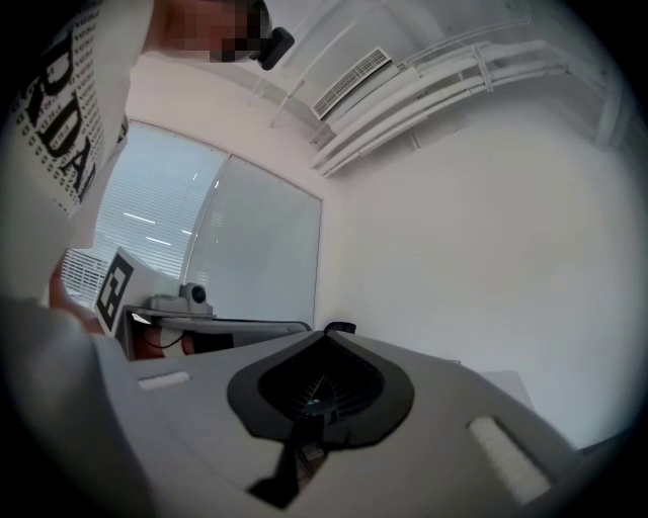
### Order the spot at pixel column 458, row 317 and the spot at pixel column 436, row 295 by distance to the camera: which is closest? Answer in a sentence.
Pretty sure it's the spot at pixel column 458, row 317.

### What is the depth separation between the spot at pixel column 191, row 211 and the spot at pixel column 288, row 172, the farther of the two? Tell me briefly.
Around 65.2 cm deeper.

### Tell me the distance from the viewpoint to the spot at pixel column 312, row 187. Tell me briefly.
178.9 cm, roughly.

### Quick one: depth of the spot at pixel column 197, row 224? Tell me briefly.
Somewhere near 96.0 cm.

